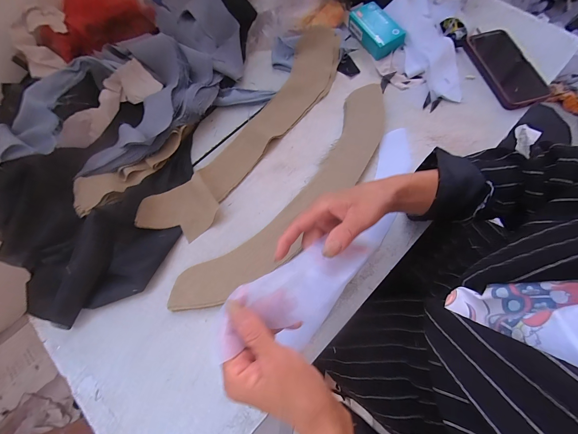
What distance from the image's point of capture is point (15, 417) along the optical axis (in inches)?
27.62

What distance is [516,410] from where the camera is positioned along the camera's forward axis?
0.570 ft

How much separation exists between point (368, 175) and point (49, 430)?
39.72 inches

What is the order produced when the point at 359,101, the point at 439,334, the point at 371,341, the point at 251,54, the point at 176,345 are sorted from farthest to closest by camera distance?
the point at 251,54, the point at 359,101, the point at 371,341, the point at 176,345, the point at 439,334

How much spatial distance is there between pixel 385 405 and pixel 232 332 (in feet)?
0.955

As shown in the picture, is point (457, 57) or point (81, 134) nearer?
point (81, 134)

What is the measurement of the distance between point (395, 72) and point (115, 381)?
0.650m

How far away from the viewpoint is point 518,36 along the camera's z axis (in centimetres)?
48.8

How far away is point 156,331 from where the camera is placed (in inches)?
13.81

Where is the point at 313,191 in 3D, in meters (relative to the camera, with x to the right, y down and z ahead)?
(0.037, -0.038, 0.387)

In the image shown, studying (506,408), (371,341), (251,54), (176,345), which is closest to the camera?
(506,408)

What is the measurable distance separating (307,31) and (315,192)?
1.081 ft

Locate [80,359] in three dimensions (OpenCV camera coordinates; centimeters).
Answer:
(-27.9, 18.9, 34.2)

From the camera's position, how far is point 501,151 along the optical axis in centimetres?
31.7

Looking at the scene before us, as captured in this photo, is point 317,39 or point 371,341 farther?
point 317,39

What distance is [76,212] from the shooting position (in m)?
0.381

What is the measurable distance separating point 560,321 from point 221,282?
1.078ft

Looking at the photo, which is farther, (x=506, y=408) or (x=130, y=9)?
(x=130, y=9)

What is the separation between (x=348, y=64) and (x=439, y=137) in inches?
8.49

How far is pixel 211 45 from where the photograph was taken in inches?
17.80

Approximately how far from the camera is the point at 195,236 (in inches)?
15.25

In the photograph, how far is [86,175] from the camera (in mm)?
392

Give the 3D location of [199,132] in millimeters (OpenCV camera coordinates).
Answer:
(-157, -148, 453)
